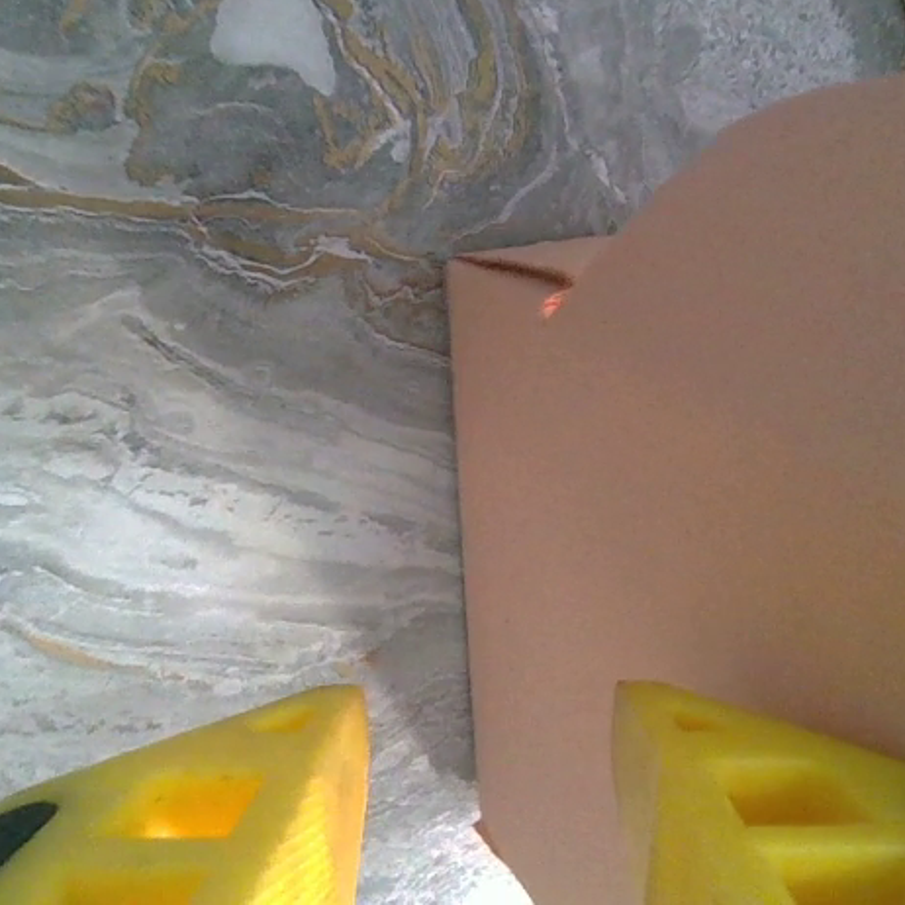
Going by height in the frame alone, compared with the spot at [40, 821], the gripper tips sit higher.
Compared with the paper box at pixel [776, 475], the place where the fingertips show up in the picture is lower.
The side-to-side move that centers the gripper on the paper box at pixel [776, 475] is 1 inch to the right.
